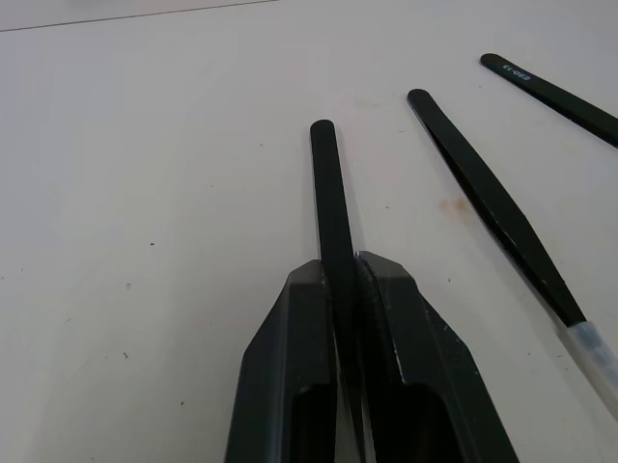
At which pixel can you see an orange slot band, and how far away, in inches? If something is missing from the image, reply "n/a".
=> n/a
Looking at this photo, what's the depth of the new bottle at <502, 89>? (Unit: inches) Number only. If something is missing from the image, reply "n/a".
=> n/a
